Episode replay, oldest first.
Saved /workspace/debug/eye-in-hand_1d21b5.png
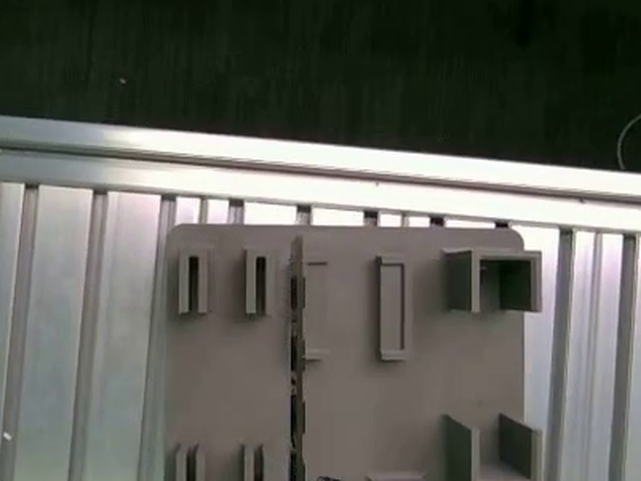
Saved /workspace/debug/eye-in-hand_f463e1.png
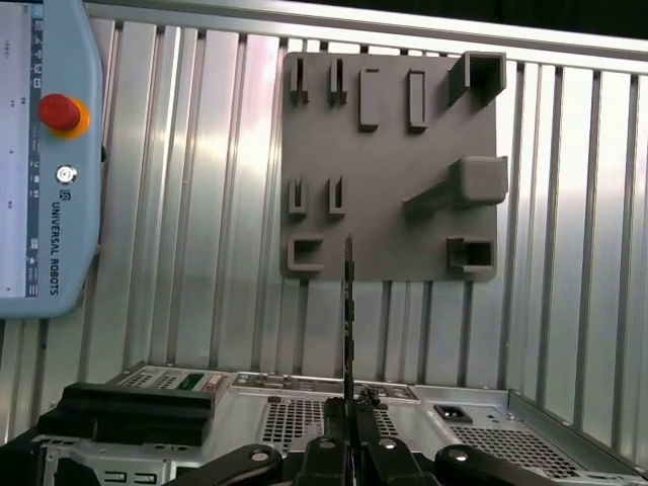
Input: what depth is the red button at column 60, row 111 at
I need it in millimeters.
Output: around 324 millimetres
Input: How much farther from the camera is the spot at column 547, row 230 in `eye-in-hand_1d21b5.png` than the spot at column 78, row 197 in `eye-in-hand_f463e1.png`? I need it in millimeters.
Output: 53 millimetres
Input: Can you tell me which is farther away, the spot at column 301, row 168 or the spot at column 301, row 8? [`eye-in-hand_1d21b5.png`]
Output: the spot at column 301, row 8
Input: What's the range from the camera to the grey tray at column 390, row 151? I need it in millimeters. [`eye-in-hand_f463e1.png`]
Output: around 381 millimetres
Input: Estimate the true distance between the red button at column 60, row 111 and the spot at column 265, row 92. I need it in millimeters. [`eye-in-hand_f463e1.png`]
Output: around 175 millimetres
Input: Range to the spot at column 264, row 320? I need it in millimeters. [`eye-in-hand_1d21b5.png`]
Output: around 357 millimetres
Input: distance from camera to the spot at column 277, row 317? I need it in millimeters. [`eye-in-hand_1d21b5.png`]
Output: around 357 millimetres
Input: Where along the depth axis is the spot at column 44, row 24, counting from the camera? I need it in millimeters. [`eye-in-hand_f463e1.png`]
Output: around 345 millimetres
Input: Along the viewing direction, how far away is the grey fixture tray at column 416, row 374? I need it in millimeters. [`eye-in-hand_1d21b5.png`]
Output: around 369 millimetres
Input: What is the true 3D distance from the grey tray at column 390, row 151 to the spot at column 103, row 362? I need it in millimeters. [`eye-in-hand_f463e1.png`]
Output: around 333 millimetres
